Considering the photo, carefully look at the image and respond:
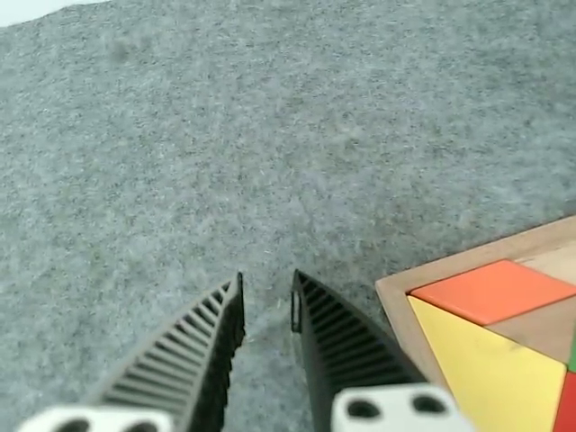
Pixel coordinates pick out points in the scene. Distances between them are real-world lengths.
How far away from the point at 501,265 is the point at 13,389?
8.48 inches

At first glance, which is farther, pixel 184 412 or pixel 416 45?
pixel 416 45

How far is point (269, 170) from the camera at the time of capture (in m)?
0.211

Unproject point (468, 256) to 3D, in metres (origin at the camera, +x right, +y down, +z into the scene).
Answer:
(0.079, 0.019, 0.172)

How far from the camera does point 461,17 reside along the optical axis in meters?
0.230

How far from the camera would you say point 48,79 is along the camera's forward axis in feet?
0.861

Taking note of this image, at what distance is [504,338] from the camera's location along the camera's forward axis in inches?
6.12

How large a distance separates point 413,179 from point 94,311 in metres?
0.162

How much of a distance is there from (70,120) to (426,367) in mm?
230

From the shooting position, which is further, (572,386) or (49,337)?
(49,337)

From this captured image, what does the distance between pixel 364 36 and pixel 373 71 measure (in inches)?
1.09

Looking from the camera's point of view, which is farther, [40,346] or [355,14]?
[355,14]

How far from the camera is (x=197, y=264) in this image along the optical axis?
19.7 centimetres

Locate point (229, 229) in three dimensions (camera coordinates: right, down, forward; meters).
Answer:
(-0.025, 0.009, 0.203)

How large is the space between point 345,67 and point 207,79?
81mm

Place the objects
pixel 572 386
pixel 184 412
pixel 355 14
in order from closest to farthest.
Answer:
1. pixel 184 412
2. pixel 572 386
3. pixel 355 14

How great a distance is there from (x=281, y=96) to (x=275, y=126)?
0.020m

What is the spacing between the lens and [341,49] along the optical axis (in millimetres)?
237

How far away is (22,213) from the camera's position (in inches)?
8.61

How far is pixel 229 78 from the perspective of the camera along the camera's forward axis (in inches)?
9.52

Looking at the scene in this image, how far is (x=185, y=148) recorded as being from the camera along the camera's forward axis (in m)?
0.224

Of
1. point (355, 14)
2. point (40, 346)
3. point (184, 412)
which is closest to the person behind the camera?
point (184, 412)

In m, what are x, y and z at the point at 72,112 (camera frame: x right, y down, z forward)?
(-0.124, -0.059, 0.247)
